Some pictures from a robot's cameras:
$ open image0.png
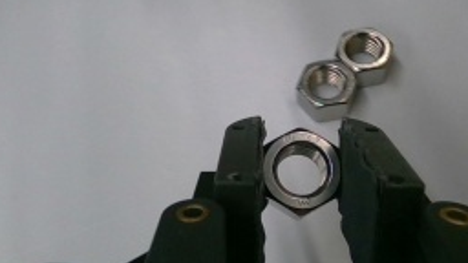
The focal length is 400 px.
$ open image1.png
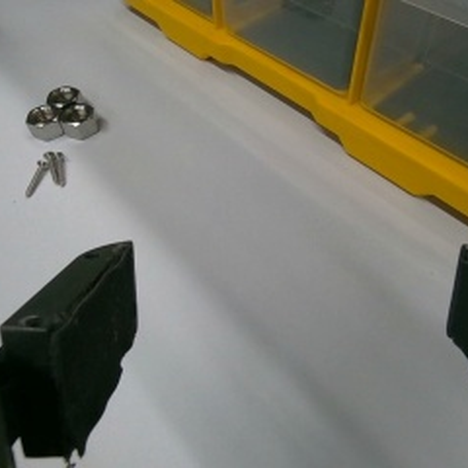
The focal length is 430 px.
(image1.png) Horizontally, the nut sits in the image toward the left.
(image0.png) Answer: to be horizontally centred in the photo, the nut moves left.
